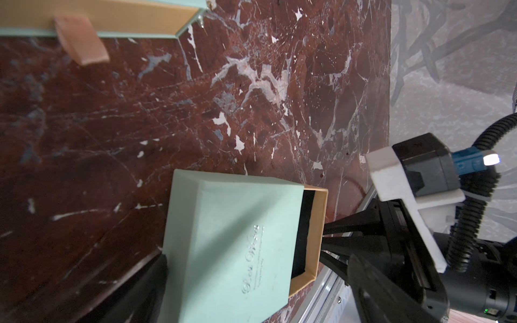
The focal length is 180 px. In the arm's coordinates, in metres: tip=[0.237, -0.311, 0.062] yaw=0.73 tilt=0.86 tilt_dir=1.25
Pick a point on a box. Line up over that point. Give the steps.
Box: pixel (234, 216)
Where the gripper would land: (243, 254)
Offset right in the picture ≈ -0.006 m
Offset up in the picture ≈ 0.023 m
Picture right, in the arm's axes = (cos(yaw), sin(yaw)) = (cos(0.73), sin(0.73)) = (0.745, 0.667)
Picture up, in the arm's axes = (-sin(yaw), cos(yaw)) = (-0.667, 0.745)
Move = offset right × picture right + offset up × picture up = -0.006 × (0.745, 0.667) + 0.023 × (-0.667, 0.745) = (-0.020, 0.013) m
Goal = tip + move = (0.237, -0.311) + (-0.020, 0.013) = (0.217, -0.298) m
Distance to move = √((-0.020)² + 0.013²) = 0.024 m
Lined up before moving (within 0.02 m)? 0.024 ≥ 0.02, so no
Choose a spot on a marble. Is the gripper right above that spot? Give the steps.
Marble: pixel (262, 97)
Where the gripper would land: (243, 254)
Offset right in the picture ≈ 0.053 m
Offset up in the picture ≈ 0.097 m
Picture right, in the arm's axes = (cos(yaw), sin(yaw)) = (cos(0.73), sin(0.73)) = (0.745, 0.667)
Picture up, in the arm's axes = (-sin(yaw), cos(yaw)) = (-0.667, 0.745)
Move = offset right × picture right + offset up × picture up = 0.053 × (0.745, 0.667) + 0.097 × (-0.667, 0.745) = (-0.025, 0.108) m
Goal = tip + move = (0.237, -0.311) + (-0.025, 0.108) = (0.212, -0.203) m
Distance to move = √((-0.025)² + 0.108²) = 0.111 m
Lined up (within 0.02 m)? 0.111 ≥ 0.02, so no
